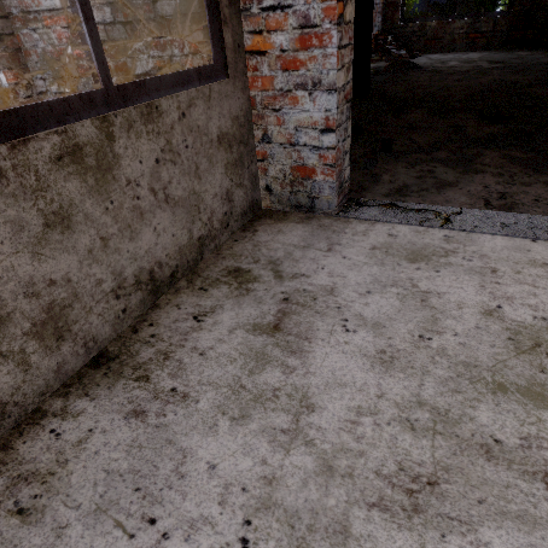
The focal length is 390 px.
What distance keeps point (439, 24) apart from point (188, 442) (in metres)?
12.0

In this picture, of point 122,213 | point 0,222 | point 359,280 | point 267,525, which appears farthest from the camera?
point 359,280

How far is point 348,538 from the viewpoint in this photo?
2.95 feet

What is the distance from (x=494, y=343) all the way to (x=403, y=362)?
356 millimetres

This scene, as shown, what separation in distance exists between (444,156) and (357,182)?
0.92m

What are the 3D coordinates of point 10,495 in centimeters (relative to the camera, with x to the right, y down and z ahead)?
(-74, 62, 107)

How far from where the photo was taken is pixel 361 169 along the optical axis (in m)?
3.09

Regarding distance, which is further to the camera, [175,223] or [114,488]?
[175,223]

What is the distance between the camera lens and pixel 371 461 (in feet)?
3.47

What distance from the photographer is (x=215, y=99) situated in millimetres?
1977

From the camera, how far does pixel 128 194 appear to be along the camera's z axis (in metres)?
1.56

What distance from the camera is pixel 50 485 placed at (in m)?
1.08

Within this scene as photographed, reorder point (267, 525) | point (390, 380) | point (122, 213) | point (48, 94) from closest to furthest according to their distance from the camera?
point (267, 525), point (390, 380), point (122, 213), point (48, 94)

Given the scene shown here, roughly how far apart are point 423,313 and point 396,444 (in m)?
0.64

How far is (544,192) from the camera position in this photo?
2.45 m

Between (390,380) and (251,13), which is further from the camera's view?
(251,13)

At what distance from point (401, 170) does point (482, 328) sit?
1.84 metres

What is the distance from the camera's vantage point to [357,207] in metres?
2.49

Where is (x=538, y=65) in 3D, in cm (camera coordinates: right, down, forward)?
(478, -373, 703)

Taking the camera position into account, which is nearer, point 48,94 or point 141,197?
point 141,197

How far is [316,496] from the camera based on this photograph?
0.99 metres

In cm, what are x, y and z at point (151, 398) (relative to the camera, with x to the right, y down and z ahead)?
(-42, 43, 132)

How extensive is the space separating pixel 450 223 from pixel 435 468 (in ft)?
5.03
